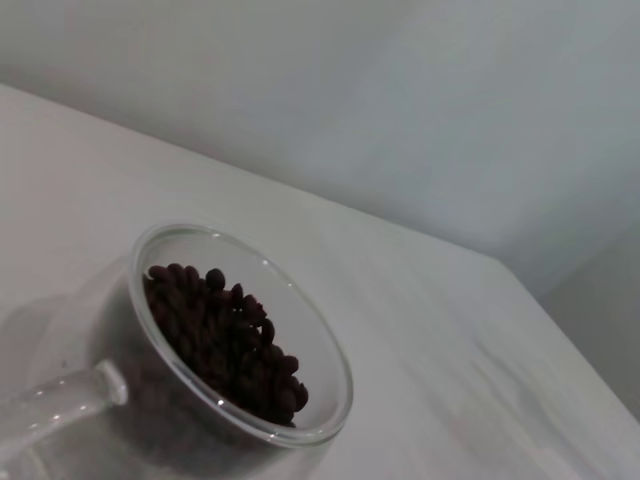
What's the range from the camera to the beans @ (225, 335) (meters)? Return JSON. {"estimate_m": 0.213}
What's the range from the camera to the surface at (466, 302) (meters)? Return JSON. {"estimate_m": 0.646}
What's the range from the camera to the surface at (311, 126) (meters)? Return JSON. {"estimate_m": 0.509}
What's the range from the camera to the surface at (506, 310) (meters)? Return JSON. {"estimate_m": 0.728}
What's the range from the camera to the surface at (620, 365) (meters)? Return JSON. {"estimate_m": 0.936}
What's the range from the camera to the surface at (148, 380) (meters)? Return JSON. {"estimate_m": 0.168}
